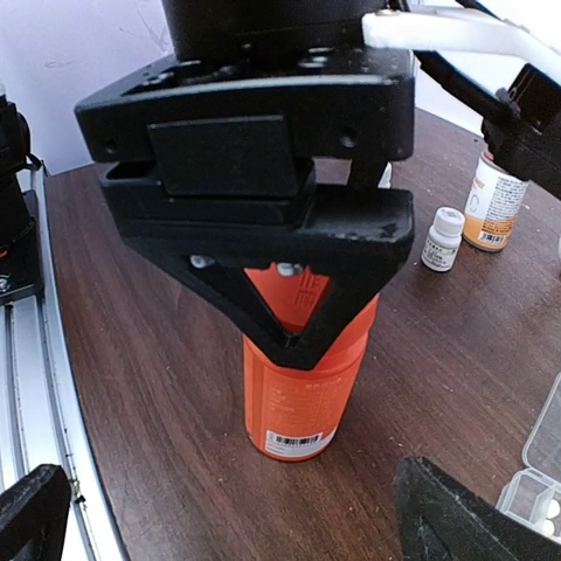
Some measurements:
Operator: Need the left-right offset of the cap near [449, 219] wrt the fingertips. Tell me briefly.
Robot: Estimate: 7.1 inches right.
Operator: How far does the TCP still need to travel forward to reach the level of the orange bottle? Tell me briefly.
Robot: 2.4 inches more.
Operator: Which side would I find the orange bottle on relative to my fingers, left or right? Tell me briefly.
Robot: The orange bottle? right.
